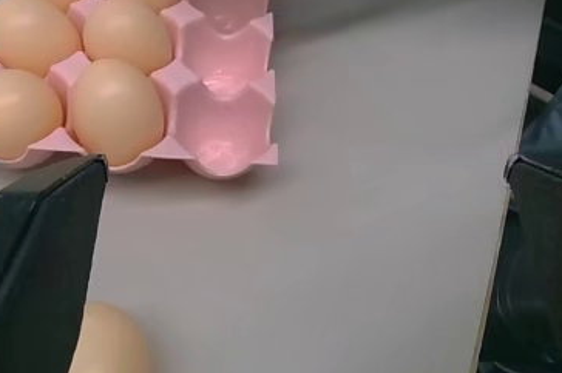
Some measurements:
The egg located at [115, 105] is at a depth of 242 mm.
Width-wise, the egg located at [115, 105] comes in at 37 mm.
